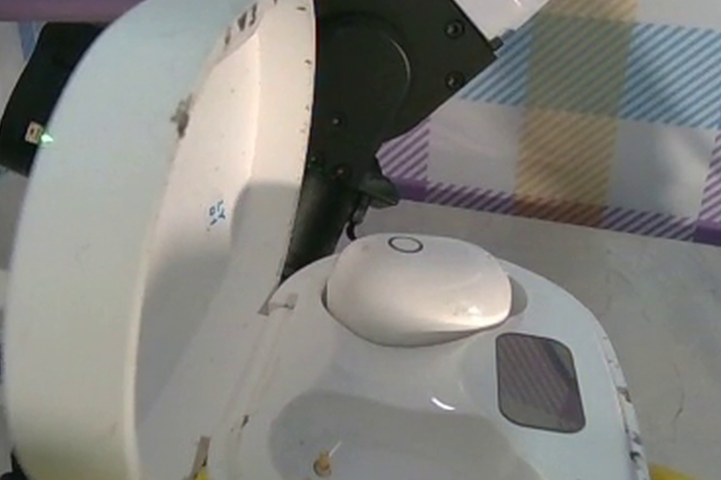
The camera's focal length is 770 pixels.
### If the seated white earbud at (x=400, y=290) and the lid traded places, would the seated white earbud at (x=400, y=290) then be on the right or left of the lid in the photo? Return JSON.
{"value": "left"}

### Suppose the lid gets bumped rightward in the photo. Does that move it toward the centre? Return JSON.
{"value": "yes"}

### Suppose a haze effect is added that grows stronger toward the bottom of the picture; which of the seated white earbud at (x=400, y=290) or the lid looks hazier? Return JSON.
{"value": "the seated white earbud"}

